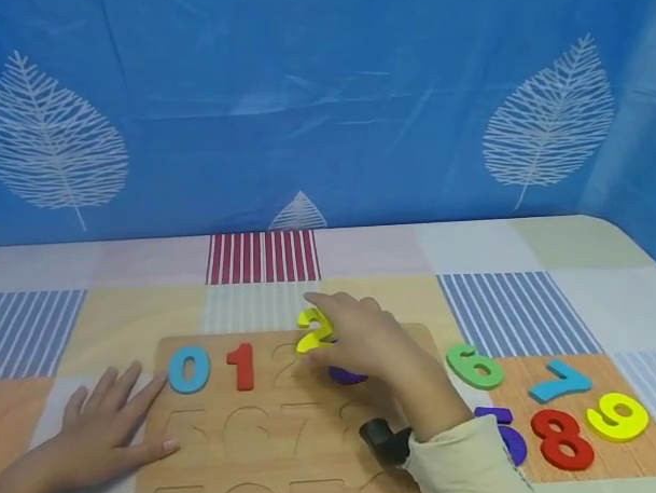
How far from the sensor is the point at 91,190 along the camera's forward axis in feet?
2.027

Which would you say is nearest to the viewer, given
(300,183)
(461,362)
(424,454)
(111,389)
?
(424,454)

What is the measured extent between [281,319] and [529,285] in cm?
31.3

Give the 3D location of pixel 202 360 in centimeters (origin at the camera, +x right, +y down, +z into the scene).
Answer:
(-13.2, 13.2, 51.6)

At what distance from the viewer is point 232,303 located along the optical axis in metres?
0.595

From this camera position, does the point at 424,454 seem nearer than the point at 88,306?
Yes

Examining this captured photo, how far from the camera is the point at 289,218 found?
0.717 metres

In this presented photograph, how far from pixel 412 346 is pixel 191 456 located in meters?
0.223

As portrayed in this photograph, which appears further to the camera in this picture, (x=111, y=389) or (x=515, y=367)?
(x=515, y=367)

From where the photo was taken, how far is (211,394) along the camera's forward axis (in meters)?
0.485

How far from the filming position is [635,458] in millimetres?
472

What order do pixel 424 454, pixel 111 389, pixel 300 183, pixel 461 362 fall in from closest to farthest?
pixel 424 454 → pixel 111 389 → pixel 461 362 → pixel 300 183

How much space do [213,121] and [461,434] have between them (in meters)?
0.449

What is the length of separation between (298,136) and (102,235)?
305mm

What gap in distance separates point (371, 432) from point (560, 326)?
29.6cm

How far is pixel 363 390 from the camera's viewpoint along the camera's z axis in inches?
19.94

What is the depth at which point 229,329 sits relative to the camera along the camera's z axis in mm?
563

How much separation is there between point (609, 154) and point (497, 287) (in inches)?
10.59

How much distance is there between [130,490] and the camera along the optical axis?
1.344ft

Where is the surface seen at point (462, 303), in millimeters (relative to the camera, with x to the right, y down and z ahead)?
(157, 76, 615)

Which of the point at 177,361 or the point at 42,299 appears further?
the point at 42,299

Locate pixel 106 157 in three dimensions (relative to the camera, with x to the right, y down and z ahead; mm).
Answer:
(-270, -121, 592)

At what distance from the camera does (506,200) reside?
0.780 m
